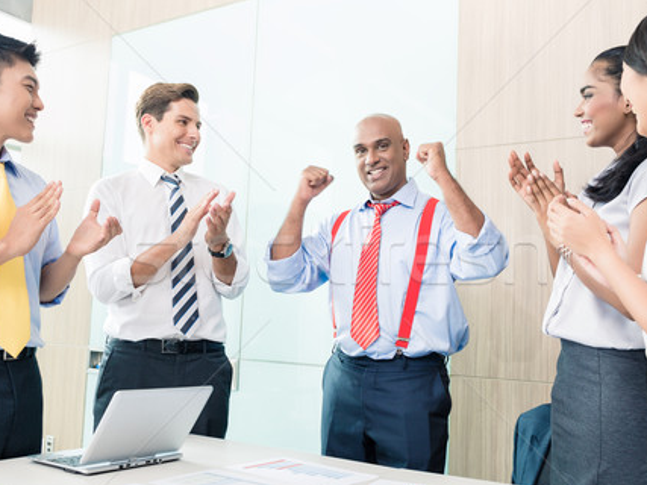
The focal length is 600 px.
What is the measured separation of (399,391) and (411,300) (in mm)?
253

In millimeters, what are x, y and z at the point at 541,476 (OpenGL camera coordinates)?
(525, -563, -1431)

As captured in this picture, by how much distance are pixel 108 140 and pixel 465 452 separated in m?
1.56

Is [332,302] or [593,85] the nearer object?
[593,85]

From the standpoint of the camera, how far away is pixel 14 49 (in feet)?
5.06

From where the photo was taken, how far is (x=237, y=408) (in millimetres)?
1933

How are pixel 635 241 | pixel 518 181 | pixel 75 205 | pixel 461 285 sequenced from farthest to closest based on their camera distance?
1. pixel 75 205
2. pixel 461 285
3. pixel 518 181
4. pixel 635 241

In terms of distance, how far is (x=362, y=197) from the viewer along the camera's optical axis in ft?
6.02

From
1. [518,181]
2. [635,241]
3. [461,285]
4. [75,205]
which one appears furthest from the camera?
[75,205]

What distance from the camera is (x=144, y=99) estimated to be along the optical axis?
6.70 ft

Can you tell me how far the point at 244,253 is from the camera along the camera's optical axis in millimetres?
1910

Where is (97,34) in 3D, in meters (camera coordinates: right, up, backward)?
(-0.81, 0.75, -2.20)

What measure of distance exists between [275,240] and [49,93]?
1021 millimetres

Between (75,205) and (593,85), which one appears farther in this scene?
(75,205)

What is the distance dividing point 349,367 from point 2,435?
33.3 inches

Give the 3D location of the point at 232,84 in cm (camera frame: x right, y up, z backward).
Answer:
(-30, 53, -202)

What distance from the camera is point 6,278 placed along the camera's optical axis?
4.57 feet

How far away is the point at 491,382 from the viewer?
1.65 m

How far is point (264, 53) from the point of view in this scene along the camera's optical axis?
1.98 meters

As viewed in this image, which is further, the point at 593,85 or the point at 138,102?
the point at 138,102

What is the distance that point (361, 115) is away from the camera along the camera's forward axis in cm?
182

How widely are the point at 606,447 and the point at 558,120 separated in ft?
2.72

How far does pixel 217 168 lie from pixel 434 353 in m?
0.91
